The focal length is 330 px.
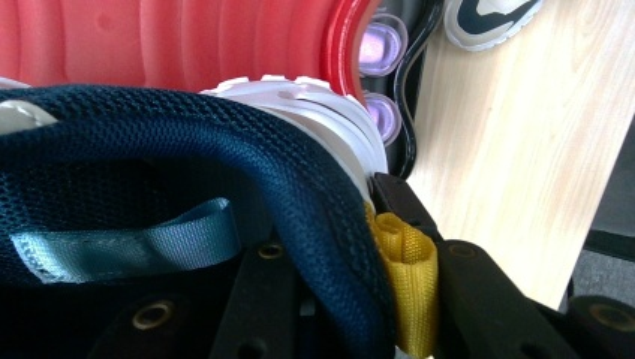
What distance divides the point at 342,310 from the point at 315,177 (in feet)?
0.093

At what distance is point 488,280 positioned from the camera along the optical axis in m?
0.064

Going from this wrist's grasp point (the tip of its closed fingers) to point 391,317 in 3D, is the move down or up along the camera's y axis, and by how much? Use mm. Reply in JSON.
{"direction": "down", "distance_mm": 22}

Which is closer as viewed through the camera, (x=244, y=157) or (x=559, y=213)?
(x=244, y=157)

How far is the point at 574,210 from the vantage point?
414mm

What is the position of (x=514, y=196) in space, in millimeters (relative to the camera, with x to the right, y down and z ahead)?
(265, 23, 435)

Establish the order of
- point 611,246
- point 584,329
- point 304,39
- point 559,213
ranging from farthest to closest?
point 611,246 → point 559,213 → point 304,39 → point 584,329

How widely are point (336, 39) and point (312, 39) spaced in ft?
0.045

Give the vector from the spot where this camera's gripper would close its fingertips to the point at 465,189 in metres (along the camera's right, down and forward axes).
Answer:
(0.197, 0.006, 0.342)

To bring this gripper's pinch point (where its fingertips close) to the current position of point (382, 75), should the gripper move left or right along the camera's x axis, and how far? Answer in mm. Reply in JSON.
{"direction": "right", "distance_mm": 59}

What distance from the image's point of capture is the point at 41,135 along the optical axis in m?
0.066

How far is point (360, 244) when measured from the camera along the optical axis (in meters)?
0.069

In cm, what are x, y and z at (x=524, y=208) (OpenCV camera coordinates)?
(27.8, 3.9, 43.4)

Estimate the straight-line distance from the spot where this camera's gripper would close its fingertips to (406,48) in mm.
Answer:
286

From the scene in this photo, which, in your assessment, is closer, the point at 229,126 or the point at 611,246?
the point at 229,126

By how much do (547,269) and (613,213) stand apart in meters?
0.181

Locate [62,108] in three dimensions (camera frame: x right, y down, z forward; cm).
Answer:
(-5.3, -1.5, 6.7)

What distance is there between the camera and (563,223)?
421mm

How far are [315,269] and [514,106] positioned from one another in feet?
1.459

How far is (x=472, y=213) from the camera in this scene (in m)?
0.458

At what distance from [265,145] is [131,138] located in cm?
2.9

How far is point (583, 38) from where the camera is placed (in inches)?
14.83

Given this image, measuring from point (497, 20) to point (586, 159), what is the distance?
0.205 meters

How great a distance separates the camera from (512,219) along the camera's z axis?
1.448 ft

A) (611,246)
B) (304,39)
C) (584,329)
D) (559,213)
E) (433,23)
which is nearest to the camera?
(584,329)

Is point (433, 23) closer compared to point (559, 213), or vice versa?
point (433, 23)

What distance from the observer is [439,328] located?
69 mm
